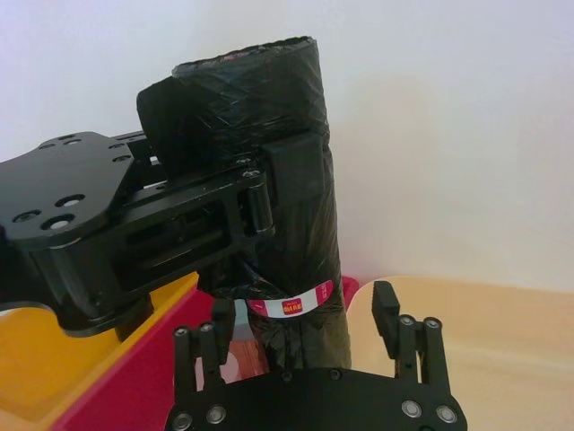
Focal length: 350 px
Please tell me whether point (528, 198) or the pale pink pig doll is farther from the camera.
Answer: There isn't a pale pink pig doll in this view.
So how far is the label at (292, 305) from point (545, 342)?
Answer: Close to 0.336 m.
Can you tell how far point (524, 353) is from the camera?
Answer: 0.351 m or so.
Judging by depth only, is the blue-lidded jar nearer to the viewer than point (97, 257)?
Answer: I don't see a blue-lidded jar.
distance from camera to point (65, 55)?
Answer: It's roughly 0.427 m from the lens.
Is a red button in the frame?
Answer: No.
